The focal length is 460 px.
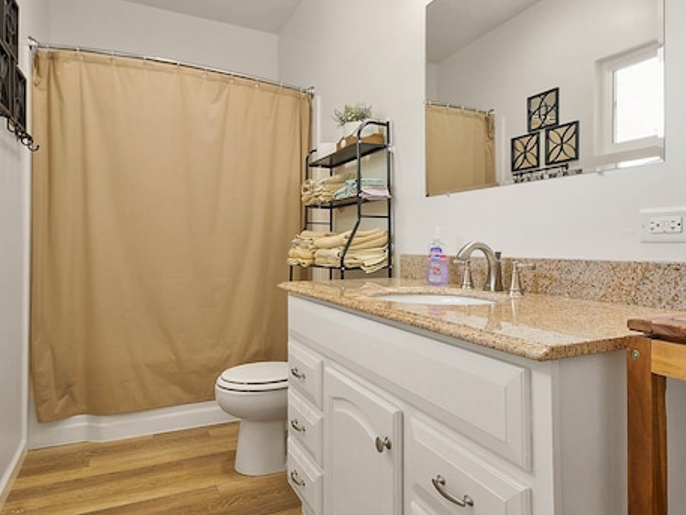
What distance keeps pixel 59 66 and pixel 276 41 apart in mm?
1569

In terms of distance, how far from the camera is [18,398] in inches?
81.9

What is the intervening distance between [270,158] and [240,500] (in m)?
1.79

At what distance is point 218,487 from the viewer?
187cm

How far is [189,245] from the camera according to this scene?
8.21 feet

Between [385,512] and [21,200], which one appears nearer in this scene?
[385,512]

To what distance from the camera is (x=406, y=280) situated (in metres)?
1.87

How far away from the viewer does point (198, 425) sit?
2.53 metres

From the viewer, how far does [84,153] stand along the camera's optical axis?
2.31 metres

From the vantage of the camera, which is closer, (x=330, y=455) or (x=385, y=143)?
(x=330, y=455)

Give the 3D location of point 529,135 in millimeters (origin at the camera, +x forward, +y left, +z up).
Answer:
(1368, -555, 362)

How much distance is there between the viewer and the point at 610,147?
44.3 inches

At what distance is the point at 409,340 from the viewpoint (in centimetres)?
97

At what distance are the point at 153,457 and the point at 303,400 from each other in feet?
3.56

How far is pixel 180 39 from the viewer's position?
3.06 metres

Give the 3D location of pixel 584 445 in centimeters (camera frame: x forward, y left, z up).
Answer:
(67, -36, -28)

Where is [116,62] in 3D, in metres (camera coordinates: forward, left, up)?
(2.36, 1.16, 1.00)

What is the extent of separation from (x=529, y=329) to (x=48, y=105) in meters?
2.43

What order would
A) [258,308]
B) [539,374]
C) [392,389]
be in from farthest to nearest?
[258,308], [392,389], [539,374]

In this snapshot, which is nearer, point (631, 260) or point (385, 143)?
point (631, 260)

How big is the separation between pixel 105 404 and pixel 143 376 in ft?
0.70

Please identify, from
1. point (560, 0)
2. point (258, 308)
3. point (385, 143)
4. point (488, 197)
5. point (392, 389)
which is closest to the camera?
point (392, 389)

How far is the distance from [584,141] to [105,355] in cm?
230
